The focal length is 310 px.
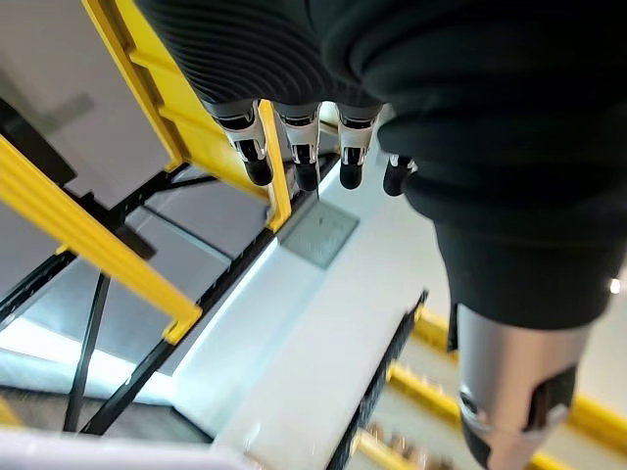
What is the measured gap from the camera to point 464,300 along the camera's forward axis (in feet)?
0.220

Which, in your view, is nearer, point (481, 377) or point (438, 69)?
point (438, 69)

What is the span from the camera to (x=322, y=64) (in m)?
0.074

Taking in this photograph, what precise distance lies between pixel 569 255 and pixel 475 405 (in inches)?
1.72

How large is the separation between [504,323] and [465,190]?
0.029m

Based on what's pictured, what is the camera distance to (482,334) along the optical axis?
0.067 m

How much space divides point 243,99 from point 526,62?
3.06 inches

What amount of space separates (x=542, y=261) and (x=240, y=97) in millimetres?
90

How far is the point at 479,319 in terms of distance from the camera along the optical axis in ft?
0.217

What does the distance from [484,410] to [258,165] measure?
150mm

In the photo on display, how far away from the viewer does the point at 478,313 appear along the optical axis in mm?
66

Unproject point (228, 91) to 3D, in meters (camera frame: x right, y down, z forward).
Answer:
(-0.027, -0.048, 0.091)

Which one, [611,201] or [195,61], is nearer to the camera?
[611,201]

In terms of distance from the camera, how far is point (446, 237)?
62 mm

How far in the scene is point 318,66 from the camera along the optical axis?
7.5cm

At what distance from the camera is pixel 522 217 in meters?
0.050

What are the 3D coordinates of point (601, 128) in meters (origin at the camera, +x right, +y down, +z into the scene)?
(0.041, -0.018, 0.045)

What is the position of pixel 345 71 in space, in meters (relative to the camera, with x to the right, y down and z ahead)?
(0.005, -0.038, 0.065)

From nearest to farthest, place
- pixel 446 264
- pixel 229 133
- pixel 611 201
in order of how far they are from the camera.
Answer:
pixel 611 201, pixel 446 264, pixel 229 133

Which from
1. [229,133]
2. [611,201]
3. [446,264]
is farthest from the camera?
[229,133]

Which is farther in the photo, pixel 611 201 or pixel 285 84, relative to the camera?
pixel 285 84

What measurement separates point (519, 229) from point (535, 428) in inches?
1.97

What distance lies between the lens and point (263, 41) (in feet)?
0.229
